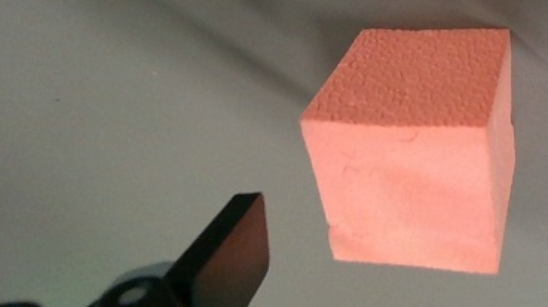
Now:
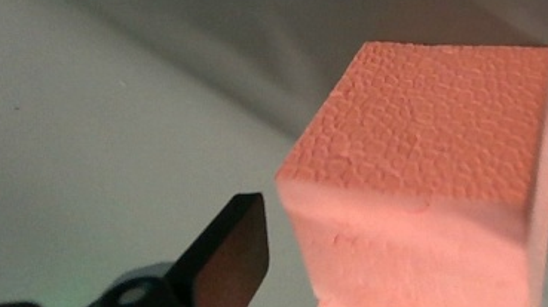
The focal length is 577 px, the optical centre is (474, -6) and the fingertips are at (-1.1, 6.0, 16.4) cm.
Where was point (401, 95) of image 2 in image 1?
[393, 64]
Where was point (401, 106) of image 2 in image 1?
[393, 71]
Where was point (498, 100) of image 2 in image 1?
[468, 65]
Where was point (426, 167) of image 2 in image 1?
[414, 109]
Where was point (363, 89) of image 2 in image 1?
[363, 61]
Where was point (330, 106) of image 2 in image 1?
[338, 73]
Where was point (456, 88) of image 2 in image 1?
[436, 58]
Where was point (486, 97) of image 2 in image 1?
[458, 63]
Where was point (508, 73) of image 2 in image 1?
[476, 47]
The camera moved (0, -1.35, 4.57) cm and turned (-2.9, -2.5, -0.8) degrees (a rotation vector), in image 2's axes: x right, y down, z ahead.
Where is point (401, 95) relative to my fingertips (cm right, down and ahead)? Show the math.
In image 1: (393, 64)
Lens distortion: small
Without the rotation = (393, 64) rotated by (2.9, 2.5, 0.8) degrees = (418, 33)
Disparity in y = 33 - 95 = -62 px
Pixels from centre = 33 - (-6) = 39 px
Depth = (focal length · move down - pixels from centre · move ahead) / disparity = (577 · (-1.35) - 39 · 4.57) / (-62) = (-778.95 - 178.23) / (-62) = -957.18 / (-62) = 15.4 cm
Right of the camera = (x - centre x) · depth / focal length = (401 - 474) · 15.4 / 577 = -1.9 cm
Down from the camera = (y - centre y) · depth / focal length = (95 - (-6)) · 15.4 / 577 = 2.7 cm
Offset = (right, down, depth) - fingertips = (-1.9, 2.7, 15.4) - (-1.1, 6.0, 16.4) = (-0.8, -3.3, -1.0) cm
Between the fingers? no
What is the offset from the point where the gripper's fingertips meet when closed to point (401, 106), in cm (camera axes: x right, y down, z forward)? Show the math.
In image 1: (393, 71)
Lens distortion: small
Without the rotation = (393, 71) rotated by (2.9, 2.5, 0.8) degrees = (418, 40)
Disparity in y = 40 - 106 = -66 px
Pixels from centre = 40 - (-6) = 46 px
Depth = (focal length · move down - pixels from centre · move ahead) / disparity = (577 · (-1.35) - 46 · 4.57) / (-66) = (-778.95 - 210.22) / (-66) = -989.17 / (-66) = 15.0 cm
Right of the camera = (x - centre x) · depth / focal length = (401 - 474) · 15.0 / 577 = -1.9 cm
Down from the camera = (y - centre y) · depth / focal length = (106 - (-6)) · 15.0 / 577 = 2.9 cm
Offset = (right, down, depth) - fingertips = (-1.9, 2.9, 15.0) - (-1.1, 6.0, 16.4) = (-0.8, -3.1, -1.4) cm
Between the fingers? no
